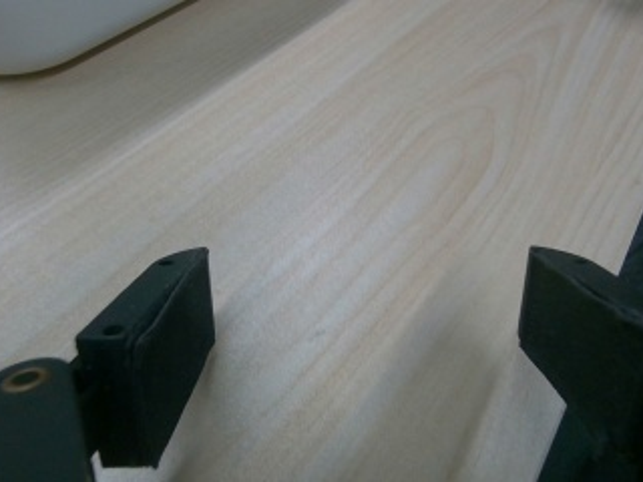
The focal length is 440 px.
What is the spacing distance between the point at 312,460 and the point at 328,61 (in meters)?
0.142

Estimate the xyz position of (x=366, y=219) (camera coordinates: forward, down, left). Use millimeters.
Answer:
(133, -6, -14)

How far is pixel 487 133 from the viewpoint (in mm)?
159

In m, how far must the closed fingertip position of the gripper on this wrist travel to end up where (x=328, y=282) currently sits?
0.014

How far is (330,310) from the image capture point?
0.117m

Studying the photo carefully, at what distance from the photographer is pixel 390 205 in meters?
0.137

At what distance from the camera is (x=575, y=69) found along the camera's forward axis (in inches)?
7.33

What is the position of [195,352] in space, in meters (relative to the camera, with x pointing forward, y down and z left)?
(0.082, 0.021, 0.024)

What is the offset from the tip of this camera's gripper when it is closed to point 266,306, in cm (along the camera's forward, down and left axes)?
(0.2, 1.0, 2.7)

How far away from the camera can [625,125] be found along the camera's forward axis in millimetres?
169

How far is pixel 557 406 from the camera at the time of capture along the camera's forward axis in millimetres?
109

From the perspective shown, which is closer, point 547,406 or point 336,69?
point 547,406

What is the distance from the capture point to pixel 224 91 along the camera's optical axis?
0.157 m

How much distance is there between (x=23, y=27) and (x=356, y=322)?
135 millimetres

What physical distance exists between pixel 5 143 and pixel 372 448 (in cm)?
13.9

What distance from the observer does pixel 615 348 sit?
68mm

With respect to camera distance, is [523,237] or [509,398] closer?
[509,398]

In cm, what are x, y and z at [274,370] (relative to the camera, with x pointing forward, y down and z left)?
(10.7, 3.2, 1.1)

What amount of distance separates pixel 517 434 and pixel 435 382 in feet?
0.074

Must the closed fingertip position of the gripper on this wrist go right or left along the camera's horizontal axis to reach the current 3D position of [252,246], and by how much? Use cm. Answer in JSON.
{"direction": "left", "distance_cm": 3.2}

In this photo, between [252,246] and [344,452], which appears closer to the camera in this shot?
[344,452]

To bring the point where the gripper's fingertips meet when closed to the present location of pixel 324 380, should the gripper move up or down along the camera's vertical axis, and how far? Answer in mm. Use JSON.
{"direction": "down", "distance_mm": 27}

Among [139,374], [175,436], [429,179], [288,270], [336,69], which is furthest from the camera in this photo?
[336,69]

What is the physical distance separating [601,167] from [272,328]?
0.132 meters

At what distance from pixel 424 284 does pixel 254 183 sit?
0.060 meters

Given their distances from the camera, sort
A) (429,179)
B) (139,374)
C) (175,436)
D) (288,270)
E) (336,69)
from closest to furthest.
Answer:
(139,374)
(175,436)
(288,270)
(429,179)
(336,69)

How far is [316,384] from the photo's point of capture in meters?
0.106
